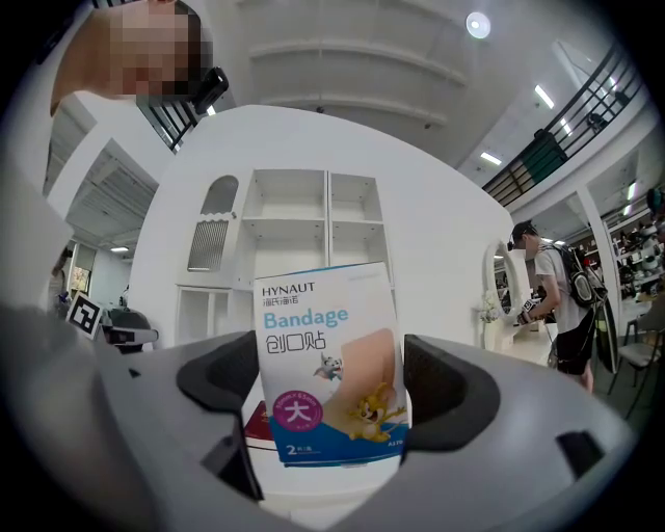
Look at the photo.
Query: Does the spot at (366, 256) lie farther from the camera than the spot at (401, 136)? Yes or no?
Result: No.
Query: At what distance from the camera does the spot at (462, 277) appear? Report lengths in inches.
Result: Estimated at 37.3 in.
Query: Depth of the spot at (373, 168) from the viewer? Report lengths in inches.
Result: 44.6 in or so.
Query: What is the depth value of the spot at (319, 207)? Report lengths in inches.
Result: 39.1 in.
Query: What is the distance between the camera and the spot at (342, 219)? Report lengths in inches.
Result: About 28.1 in.
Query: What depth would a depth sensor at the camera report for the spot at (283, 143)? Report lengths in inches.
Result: It's 45.5 in away.
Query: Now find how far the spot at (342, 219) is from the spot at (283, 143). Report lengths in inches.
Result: That's roughly 41.6 in.
